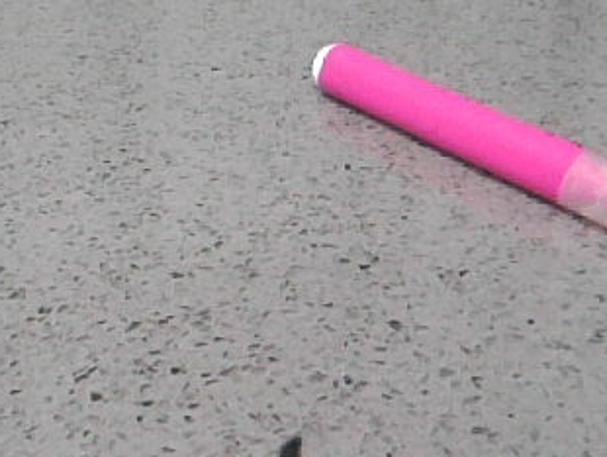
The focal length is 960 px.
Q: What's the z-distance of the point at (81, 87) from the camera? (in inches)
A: 12.6
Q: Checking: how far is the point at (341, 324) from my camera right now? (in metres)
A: 0.210
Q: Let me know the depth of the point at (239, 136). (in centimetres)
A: 28.8
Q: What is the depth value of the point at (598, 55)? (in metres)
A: 0.334
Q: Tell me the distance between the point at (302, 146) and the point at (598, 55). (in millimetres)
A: 118
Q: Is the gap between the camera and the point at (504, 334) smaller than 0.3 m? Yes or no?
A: Yes.
